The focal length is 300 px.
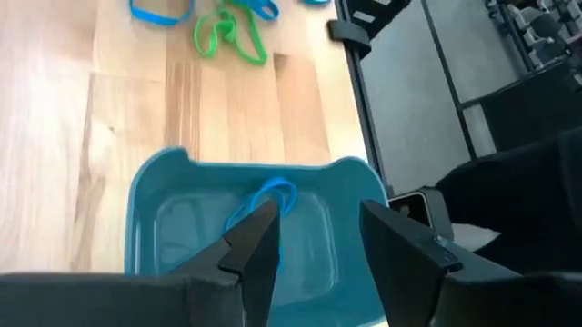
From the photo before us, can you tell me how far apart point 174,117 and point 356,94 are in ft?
0.620

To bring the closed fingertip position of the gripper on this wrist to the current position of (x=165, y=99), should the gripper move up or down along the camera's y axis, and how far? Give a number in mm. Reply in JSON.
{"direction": "up", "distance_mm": 68}

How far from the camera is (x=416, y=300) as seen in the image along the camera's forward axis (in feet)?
0.226

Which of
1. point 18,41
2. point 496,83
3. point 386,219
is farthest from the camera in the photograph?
point 496,83

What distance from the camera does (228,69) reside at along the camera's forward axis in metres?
0.250

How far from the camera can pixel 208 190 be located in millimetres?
200

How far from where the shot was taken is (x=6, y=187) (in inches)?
6.25

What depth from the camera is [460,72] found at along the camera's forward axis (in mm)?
2183

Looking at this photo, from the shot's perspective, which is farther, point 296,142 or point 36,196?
point 296,142

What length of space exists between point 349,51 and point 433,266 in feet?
1.040

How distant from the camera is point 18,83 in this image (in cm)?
17.7

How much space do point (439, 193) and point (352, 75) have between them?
0.512 ft

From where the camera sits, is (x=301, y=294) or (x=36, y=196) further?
(x=301, y=294)

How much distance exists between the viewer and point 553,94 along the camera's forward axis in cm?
163.1

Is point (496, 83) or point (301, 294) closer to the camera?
point (301, 294)

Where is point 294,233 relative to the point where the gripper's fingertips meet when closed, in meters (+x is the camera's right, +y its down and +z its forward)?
(-0.010, 0.033, 0.116)

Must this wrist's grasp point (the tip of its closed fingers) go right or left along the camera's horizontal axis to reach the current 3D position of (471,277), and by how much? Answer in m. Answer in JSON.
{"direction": "right", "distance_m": 0.024}

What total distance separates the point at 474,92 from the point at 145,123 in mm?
2502

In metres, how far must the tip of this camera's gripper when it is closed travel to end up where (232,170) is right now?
0.092

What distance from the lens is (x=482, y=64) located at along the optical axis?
7.858ft

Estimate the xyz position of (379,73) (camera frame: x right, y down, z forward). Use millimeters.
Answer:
(506, -549, 1728)

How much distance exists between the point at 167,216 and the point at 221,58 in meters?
0.140

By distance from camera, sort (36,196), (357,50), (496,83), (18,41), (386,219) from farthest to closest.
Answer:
(496,83) → (357,50) → (18,41) → (36,196) → (386,219)

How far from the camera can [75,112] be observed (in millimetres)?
186

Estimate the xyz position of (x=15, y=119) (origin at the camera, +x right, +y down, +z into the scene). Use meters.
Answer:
(-0.163, -0.027, 0.170)

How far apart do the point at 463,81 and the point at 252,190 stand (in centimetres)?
241.3

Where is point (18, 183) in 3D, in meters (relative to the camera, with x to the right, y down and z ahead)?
(-0.152, 0.009, 0.162)
